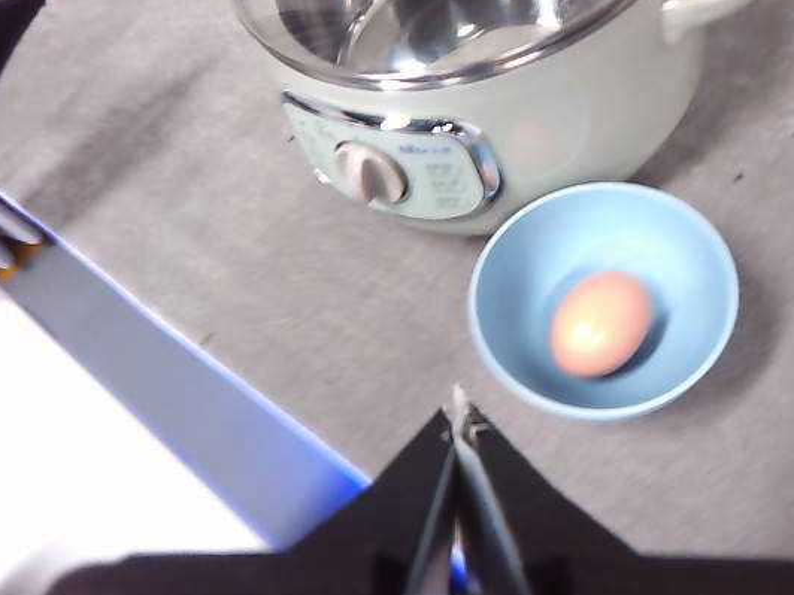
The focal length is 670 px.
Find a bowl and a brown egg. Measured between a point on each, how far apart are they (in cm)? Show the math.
Bowl: at (578, 231), depth ~ 35.6 cm
Brown egg: at (602, 321), depth ~ 32.2 cm
Difference in the image plane ~ 4.6 cm
Depth difference = 35.6 - 32.2 = 3.4 cm
Distance = sqrt(difference in the image plane**2 + depth difference**2) = sqrt(4.6**2 + 3.4**2) = 5.7 cm
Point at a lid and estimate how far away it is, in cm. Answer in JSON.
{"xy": [369, 12], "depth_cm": 41.6}
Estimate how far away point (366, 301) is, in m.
0.40
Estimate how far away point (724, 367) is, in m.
0.34
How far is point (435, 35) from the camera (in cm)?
44.4
